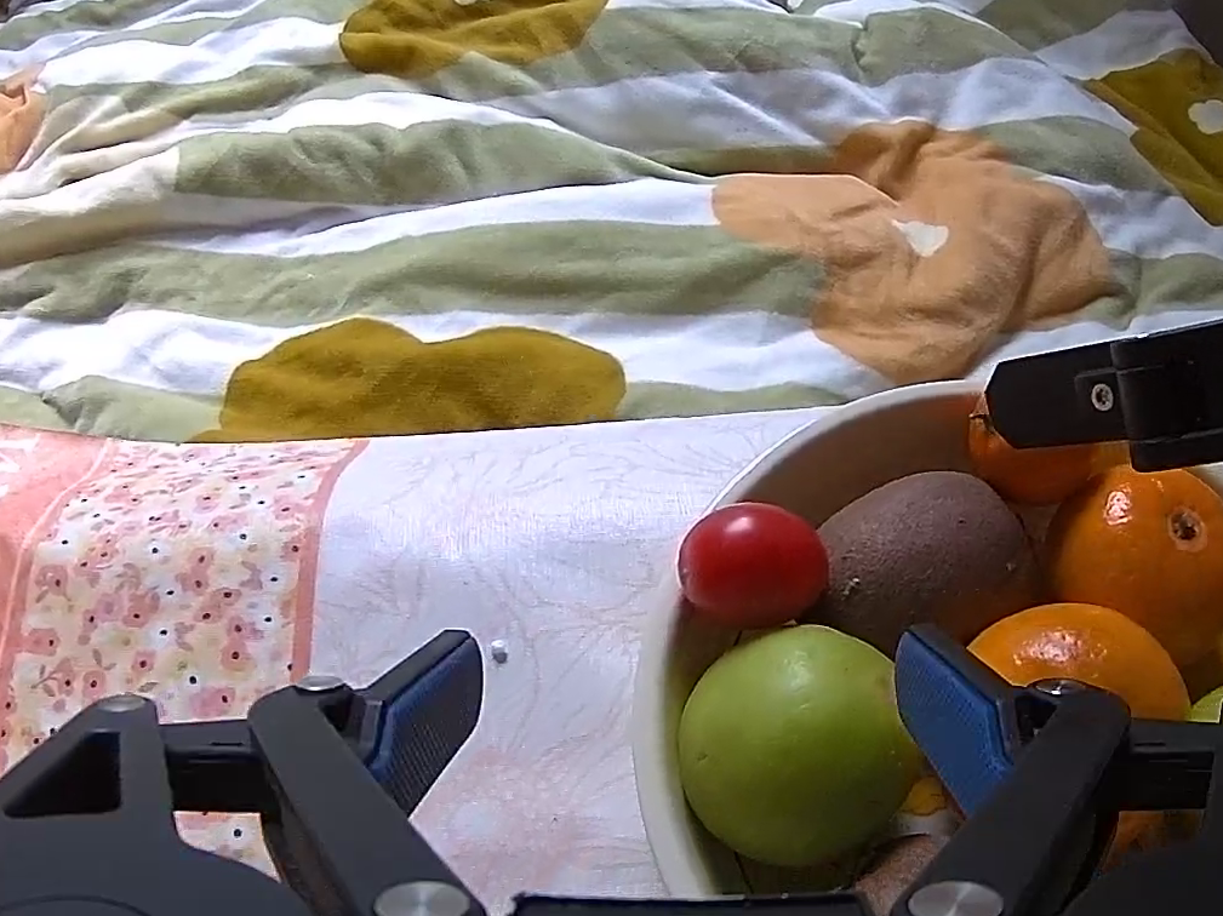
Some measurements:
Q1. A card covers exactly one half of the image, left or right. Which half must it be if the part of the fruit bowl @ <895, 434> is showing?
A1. Left

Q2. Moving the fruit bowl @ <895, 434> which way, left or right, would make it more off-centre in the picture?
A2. Right

